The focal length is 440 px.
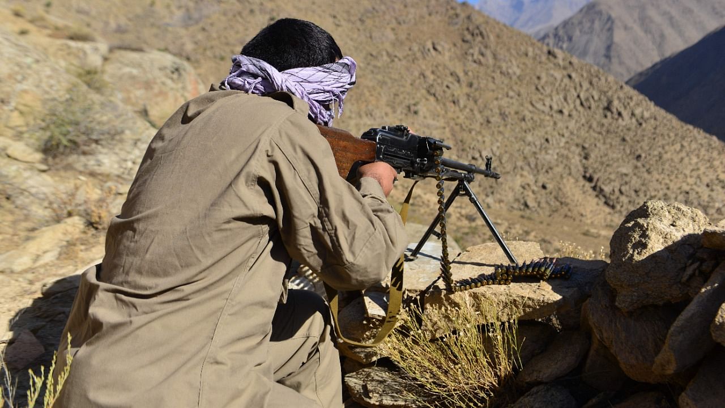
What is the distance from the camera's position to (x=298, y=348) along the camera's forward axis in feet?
6.21

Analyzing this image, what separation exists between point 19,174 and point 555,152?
17386 mm

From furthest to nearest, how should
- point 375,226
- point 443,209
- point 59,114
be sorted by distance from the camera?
point 59,114
point 443,209
point 375,226

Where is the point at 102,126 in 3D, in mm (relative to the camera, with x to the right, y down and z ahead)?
(-3233, -962, 5504)

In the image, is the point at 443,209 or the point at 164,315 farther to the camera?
the point at 443,209

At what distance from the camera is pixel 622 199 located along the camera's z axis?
50.5 ft

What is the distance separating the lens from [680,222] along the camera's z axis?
1.96 meters

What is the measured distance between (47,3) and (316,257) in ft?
68.4

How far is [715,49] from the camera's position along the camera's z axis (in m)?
27.8

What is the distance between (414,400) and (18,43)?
7.10 metres

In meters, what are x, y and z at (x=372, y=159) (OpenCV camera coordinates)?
(0.05, -0.23, 2.24)

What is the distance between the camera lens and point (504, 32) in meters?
22.8

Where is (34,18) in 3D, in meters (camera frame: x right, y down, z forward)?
(-8.16, -4.60, 10.99)

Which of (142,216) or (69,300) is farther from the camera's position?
(69,300)

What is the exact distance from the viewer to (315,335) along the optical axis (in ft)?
6.42

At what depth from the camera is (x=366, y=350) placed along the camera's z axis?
268 cm

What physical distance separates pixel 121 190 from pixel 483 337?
407 centimetres

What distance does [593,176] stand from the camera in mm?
16484

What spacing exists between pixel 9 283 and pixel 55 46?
30.3 ft

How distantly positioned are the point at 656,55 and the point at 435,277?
187 feet

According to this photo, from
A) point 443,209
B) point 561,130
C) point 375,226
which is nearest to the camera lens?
point 375,226

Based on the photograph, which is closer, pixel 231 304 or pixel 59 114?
pixel 231 304

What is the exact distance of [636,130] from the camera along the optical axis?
18.3 meters
